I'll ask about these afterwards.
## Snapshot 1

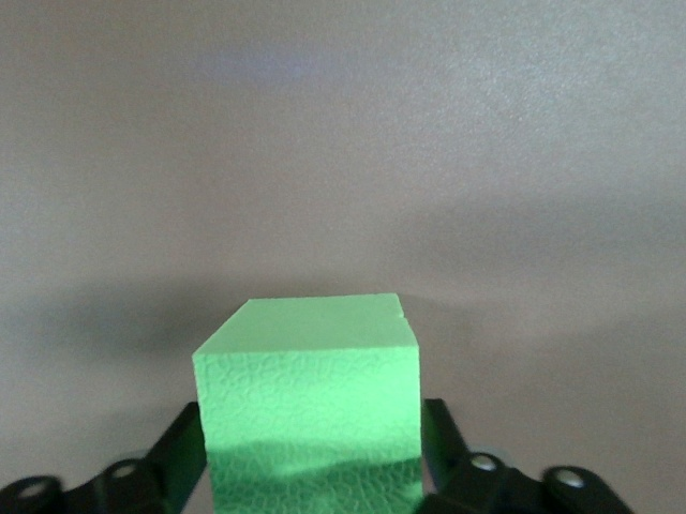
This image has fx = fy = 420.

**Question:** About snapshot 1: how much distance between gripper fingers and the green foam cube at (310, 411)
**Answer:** ~2.3 inches.

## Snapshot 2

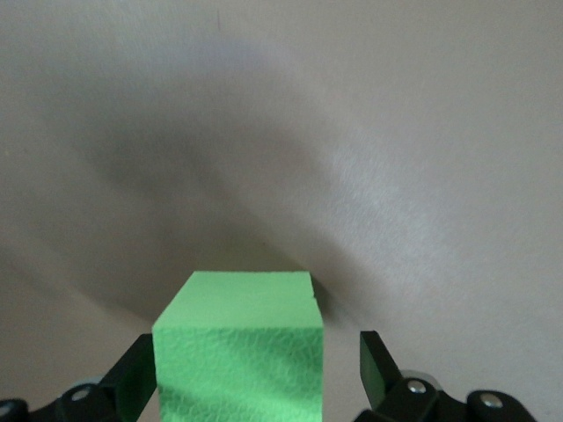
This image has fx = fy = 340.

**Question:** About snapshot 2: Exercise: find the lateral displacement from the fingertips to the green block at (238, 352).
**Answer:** Left 0.2 inches.

